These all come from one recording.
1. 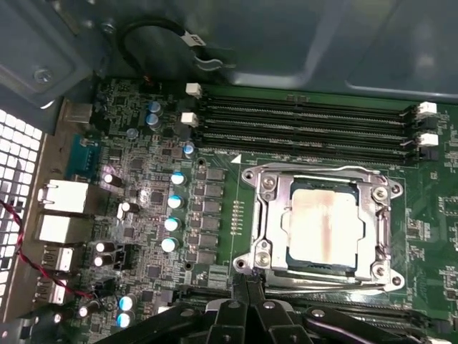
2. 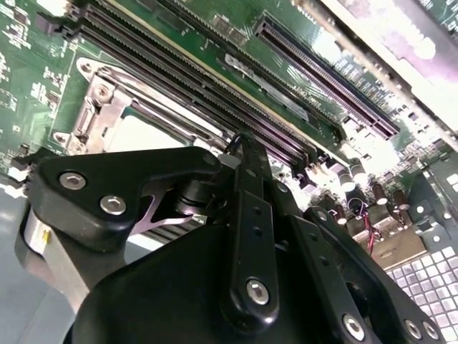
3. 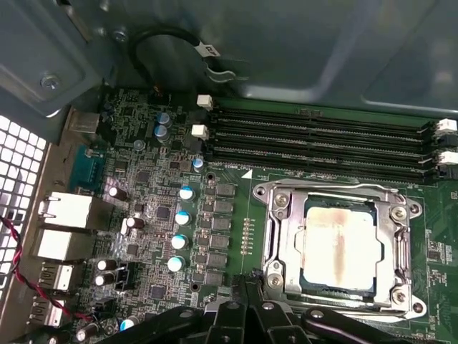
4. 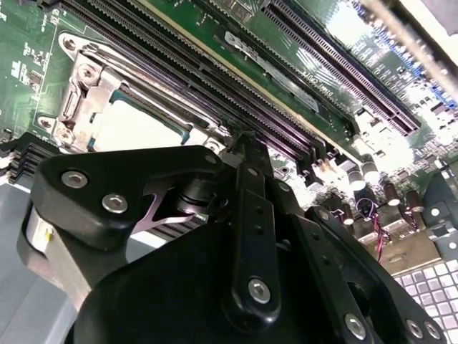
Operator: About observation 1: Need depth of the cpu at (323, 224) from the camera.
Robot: 17.1 cm
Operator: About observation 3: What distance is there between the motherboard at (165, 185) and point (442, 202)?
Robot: 17.3 cm
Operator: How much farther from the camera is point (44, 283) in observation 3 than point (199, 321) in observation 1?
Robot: 5.0 cm
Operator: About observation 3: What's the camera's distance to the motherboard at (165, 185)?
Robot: 18.1 cm
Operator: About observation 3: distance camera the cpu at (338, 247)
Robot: 16.1 cm
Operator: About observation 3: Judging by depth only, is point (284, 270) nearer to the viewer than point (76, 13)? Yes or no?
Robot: no
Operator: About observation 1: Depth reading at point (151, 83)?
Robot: 19.1 cm
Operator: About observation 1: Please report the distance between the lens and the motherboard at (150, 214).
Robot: 18.4 cm
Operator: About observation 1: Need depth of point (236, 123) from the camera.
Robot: 19.3 cm
